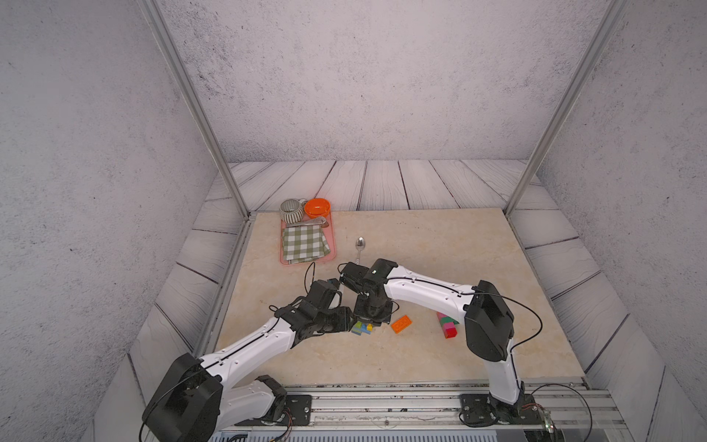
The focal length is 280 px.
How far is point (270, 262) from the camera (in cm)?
107.1
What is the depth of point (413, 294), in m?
0.561
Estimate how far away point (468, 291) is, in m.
0.518
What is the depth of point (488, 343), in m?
0.482
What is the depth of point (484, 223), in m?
1.207
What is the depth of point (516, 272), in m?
1.044
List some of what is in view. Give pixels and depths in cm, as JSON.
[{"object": "orange lego brick", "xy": [401, 324], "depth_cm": 90.3}, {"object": "orange bowl", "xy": [315, 208], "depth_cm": 120.7}, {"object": "green checkered cloth", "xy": [305, 242], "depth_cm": 111.8}, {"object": "metal utensil on tray", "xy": [320, 221], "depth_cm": 113.9}, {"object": "pink tray", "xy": [329, 231], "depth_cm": 115.7}, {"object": "striped grey mug", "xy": [291, 212], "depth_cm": 113.7}]
